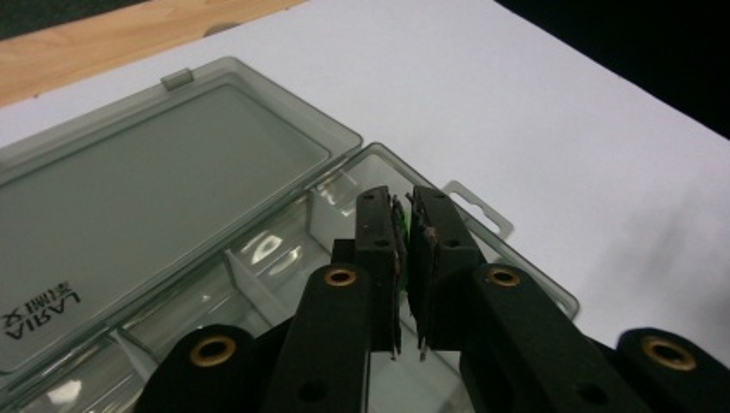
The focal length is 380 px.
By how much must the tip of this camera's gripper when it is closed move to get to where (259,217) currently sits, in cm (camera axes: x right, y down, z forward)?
(-5.9, -0.2, 5.9)

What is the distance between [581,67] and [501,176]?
18.4 centimetres

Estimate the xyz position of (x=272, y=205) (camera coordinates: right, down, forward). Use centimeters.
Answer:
(-4.4, -0.1, 17.8)

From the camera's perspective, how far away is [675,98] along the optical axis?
0.446m

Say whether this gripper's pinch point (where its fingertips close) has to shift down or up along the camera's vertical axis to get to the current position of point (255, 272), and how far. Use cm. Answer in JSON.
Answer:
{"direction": "down", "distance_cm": 2.7}

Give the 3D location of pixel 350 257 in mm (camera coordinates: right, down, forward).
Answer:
(-3, 12, 88)

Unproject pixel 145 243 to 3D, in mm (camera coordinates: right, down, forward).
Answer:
(-111, 18, 188)

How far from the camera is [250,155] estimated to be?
229mm

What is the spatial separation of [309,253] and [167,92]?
0.151 meters

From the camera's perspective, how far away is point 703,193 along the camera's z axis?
0.287 meters

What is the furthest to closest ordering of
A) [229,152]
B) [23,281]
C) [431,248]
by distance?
[229,152]
[23,281]
[431,248]

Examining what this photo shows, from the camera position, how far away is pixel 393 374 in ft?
0.586

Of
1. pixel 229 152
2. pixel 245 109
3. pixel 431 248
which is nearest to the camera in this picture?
pixel 431 248

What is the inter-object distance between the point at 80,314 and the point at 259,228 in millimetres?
82

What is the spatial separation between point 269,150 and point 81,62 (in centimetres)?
18.1

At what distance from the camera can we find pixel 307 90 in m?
0.279

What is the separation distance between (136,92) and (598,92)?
0.377 meters

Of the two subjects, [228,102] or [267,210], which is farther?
[228,102]

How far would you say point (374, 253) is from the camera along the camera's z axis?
7.9cm

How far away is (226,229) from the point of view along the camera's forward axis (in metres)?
0.196

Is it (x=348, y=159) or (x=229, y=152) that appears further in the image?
(x=229, y=152)

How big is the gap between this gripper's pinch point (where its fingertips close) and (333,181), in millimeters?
96

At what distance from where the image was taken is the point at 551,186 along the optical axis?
0.265 metres

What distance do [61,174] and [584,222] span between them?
0.320 m

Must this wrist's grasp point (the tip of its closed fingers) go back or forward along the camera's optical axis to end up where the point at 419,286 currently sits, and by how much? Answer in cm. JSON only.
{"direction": "back", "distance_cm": 2.9}

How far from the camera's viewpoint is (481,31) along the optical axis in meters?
0.363

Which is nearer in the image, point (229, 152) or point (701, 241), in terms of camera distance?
point (229, 152)
